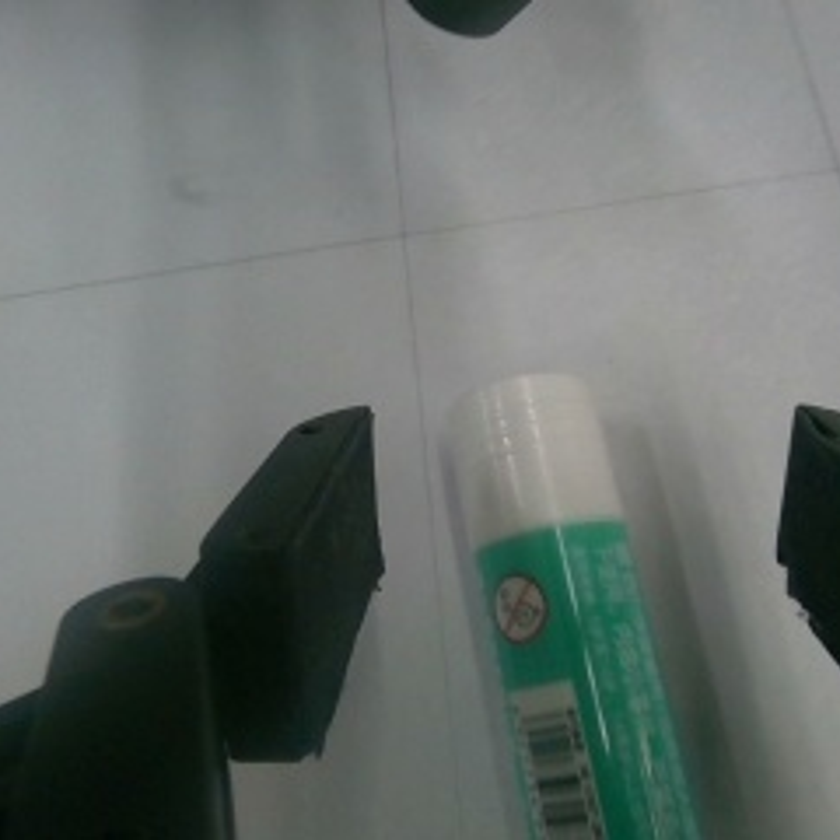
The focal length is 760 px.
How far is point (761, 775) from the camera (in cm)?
12.4
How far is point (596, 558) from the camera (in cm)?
11.4
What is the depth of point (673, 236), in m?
0.16
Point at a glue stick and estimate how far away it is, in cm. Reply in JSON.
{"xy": [603, 785], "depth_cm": 10.3}
